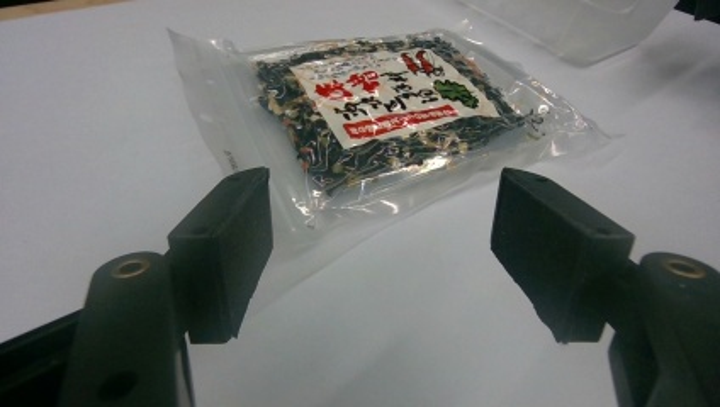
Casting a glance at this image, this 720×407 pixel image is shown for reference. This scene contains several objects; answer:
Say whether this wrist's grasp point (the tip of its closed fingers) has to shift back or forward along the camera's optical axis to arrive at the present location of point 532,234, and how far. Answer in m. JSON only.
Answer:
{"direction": "back", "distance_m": 0.020}

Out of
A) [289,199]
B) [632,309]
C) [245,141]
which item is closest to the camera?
[632,309]

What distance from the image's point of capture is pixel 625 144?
0.273 m

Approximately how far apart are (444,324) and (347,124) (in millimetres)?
126

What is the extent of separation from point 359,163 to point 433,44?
172mm

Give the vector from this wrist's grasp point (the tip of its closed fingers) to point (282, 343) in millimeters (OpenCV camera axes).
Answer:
(-36, 61, 41)

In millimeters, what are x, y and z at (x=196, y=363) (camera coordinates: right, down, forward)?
(-63, 61, 140)

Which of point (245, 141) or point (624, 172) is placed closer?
point (245, 141)

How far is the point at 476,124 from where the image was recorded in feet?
0.779

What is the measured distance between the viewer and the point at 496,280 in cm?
18.1

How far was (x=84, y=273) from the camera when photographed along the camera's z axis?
0.159 m

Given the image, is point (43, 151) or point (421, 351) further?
point (43, 151)

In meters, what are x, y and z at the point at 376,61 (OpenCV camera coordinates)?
(0.012, -0.107, 0.278)

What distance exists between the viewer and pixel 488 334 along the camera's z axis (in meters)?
0.161

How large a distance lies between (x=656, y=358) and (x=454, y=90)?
232 millimetres

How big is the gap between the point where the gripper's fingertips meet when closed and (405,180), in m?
0.109

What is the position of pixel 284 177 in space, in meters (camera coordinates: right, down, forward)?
(-0.043, -0.015, 0.211)

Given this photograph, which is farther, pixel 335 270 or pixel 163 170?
pixel 163 170

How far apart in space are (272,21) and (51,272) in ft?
0.901

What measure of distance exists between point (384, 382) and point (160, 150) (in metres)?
0.177

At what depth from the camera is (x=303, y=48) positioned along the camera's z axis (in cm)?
29.4

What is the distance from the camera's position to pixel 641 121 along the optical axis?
0.297m

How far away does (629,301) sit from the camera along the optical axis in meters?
0.067

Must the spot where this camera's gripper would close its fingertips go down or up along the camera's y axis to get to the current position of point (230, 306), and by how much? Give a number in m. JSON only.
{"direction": "down", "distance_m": 0.026}

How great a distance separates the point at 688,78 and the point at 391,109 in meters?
0.334

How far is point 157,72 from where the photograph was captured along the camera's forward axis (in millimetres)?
267

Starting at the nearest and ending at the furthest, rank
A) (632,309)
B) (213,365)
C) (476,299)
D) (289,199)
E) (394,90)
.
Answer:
1. (632,309)
2. (213,365)
3. (476,299)
4. (289,199)
5. (394,90)
